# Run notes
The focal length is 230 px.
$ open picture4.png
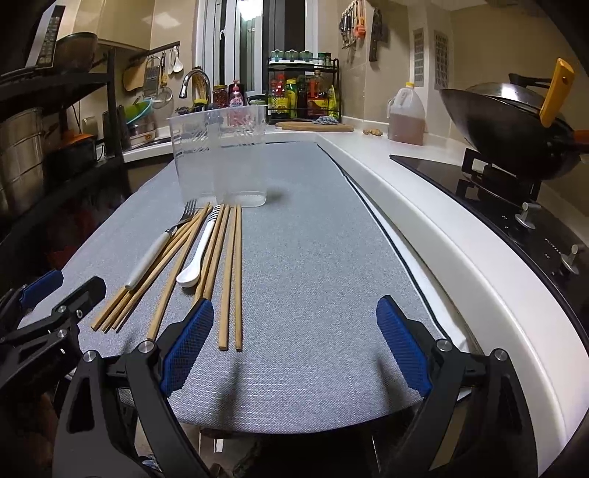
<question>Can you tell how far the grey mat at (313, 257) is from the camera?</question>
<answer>About 23.6cm.</answer>
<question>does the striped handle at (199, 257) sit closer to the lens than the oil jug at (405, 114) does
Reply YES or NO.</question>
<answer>YES.</answer>
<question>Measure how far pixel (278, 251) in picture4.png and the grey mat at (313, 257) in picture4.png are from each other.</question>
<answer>The distance is about 3.9cm.</answer>
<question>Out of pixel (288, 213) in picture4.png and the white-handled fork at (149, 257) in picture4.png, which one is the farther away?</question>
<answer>Pixel (288, 213) in picture4.png is deeper.</answer>
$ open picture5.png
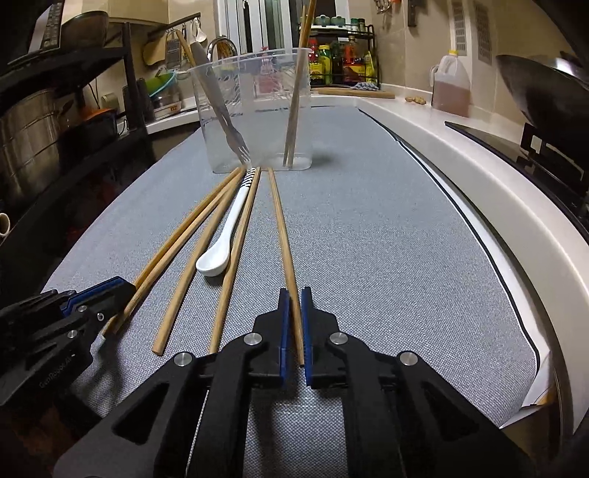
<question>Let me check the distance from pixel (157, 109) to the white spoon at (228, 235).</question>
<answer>It's about 125.5cm.</answer>
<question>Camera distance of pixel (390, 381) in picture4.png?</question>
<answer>Roughly 12.1cm.</answer>
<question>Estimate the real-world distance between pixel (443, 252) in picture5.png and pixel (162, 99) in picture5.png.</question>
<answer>My estimate is 140.0cm.</answer>
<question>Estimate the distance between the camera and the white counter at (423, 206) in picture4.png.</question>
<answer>Roughly 22.2cm from the viewpoint.</answer>
